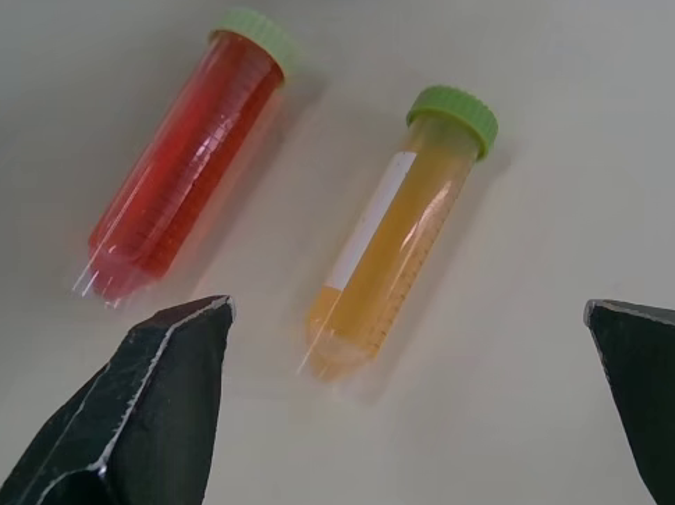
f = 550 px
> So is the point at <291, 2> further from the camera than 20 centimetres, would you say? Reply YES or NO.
YES
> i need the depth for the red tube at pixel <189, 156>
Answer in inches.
7.9
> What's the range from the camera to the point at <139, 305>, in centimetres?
21.4
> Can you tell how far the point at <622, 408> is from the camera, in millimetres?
88
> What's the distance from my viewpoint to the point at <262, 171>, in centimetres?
22.9
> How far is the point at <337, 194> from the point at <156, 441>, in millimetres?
170
